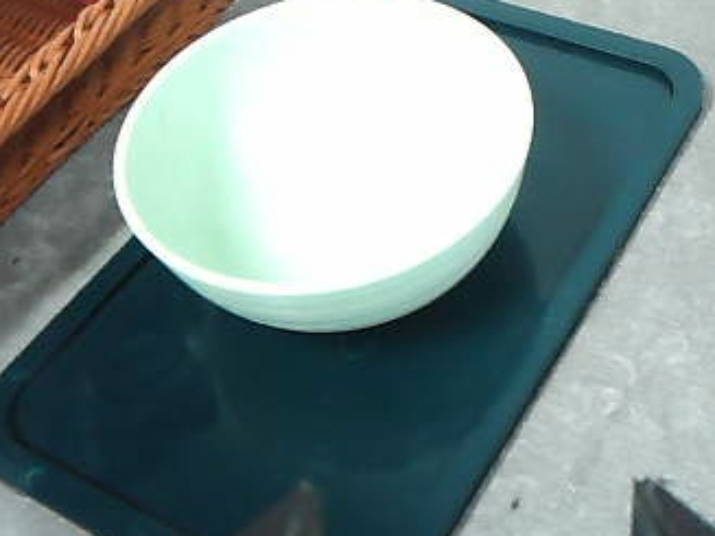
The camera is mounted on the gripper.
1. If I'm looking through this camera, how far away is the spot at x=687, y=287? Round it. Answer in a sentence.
The camera sees the spot at x=687, y=287 at a depth of 33 centimetres.
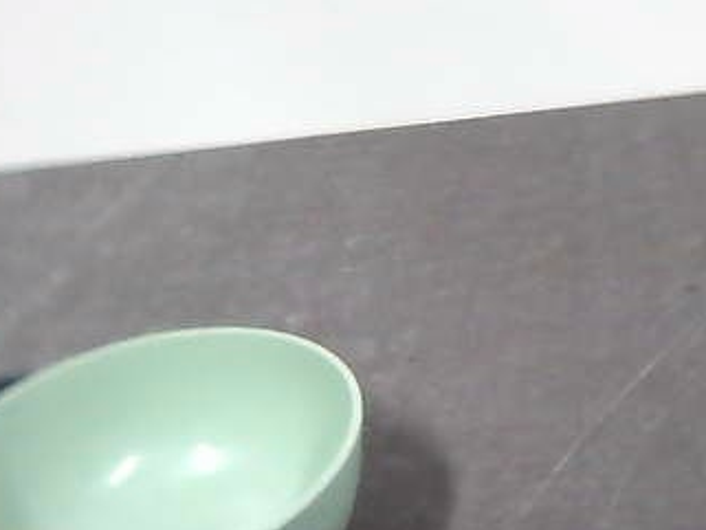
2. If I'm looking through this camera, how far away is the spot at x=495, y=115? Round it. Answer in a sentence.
The camera sees the spot at x=495, y=115 at a depth of 72 centimetres.
